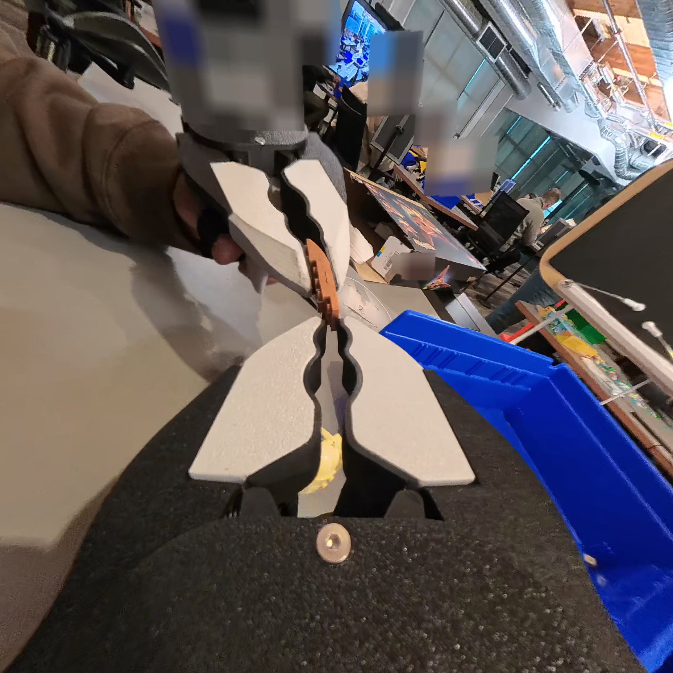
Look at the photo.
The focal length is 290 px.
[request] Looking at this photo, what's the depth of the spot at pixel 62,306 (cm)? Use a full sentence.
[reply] Measured from the camera, the spot at pixel 62,306 is 20.2cm away.
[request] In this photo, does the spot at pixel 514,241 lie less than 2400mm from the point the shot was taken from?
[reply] no
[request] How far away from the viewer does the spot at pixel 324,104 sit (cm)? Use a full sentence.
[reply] The distance between the lens and the spot at pixel 324,104 is 387.2cm.
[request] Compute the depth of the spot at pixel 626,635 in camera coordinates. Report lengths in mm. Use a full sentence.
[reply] Relative to the camera, the spot at pixel 626,635 sits at a depth of 151mm.
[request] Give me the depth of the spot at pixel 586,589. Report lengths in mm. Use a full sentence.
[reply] The spot at pixel 586,589 is at a depth of 49mm.
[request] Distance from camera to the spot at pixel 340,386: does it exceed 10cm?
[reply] yes
